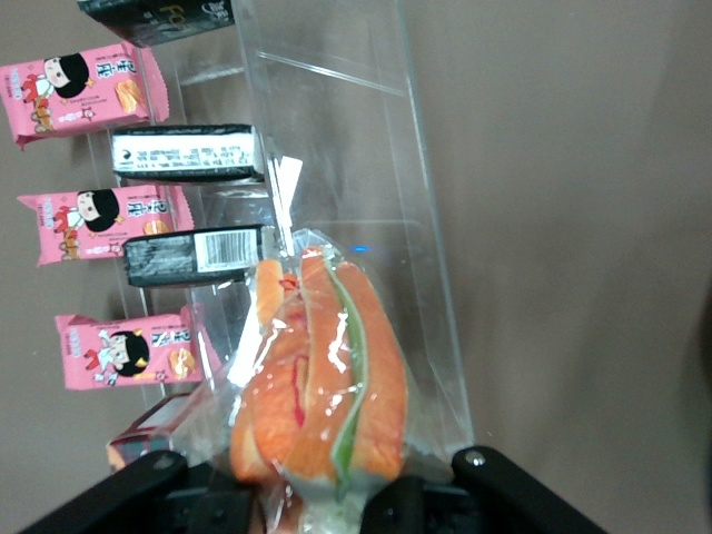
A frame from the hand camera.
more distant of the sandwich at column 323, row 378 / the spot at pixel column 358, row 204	The spot at pixel column 358, row 204
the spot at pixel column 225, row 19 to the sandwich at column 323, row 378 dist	22.6 centimetres
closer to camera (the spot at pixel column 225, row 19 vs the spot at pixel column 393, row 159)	The spot at pixel column 225, row 19
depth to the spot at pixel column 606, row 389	35.5 centimetres
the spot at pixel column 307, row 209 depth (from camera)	35.5 centimetres
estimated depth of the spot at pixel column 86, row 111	29.1 centimetres
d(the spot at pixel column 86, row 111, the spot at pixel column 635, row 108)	41.0 centimetres
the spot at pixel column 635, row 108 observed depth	33.7 centimetres
